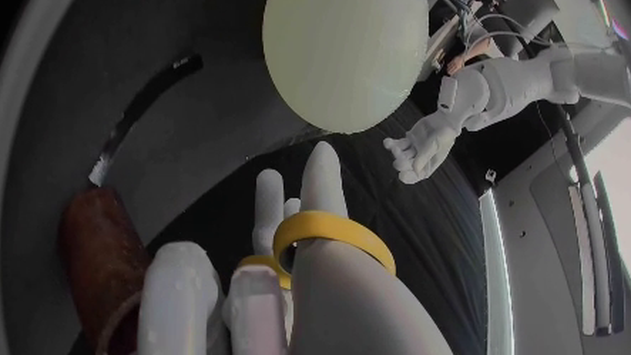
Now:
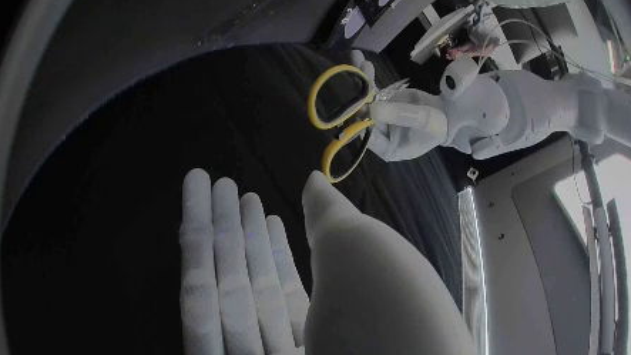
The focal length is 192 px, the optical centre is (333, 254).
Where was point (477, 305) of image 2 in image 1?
[503, 309]
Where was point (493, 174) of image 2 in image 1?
[511, 172]
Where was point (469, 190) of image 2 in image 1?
[489, 193]
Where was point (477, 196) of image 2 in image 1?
[498, 197]
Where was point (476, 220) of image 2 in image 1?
[498, 221]
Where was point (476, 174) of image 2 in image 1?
[494, 175]
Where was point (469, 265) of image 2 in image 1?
[493, 269]
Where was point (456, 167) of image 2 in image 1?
[475, 174]
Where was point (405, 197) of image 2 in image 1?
[417, 215]
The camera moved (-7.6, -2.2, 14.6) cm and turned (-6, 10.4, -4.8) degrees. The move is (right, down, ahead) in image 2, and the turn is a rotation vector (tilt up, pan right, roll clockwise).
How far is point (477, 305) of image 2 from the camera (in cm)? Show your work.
Match in image 1: (503, 309)
Lens distortion: too large to triangulate
Estimated depth ~ 133.6 cm
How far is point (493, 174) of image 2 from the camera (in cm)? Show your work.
Match in image 1: (511, 172)
Lens distortion: too large to triangulate
Estimated depth ~ 208.2 cm
